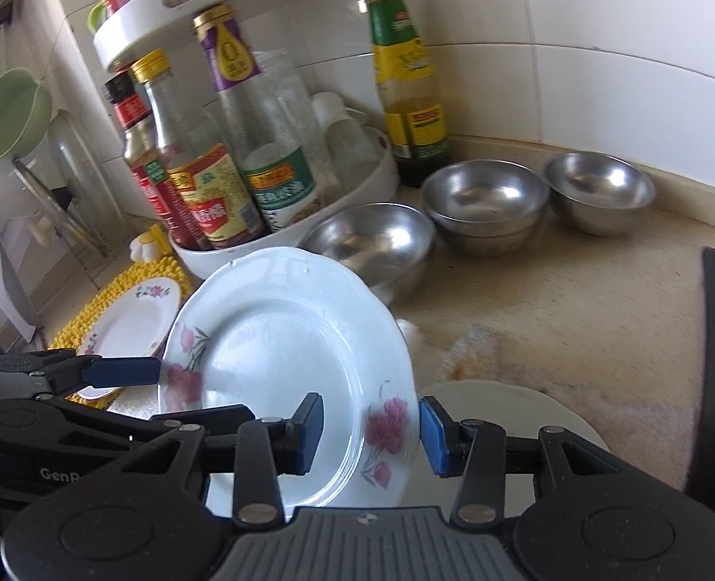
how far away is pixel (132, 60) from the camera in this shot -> Around 27.6 cm
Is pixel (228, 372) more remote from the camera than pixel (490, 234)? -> No
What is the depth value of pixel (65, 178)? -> Around 47.3 cm
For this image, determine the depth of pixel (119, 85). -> Around 26.8 cm
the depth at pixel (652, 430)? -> Around 16.6 cm
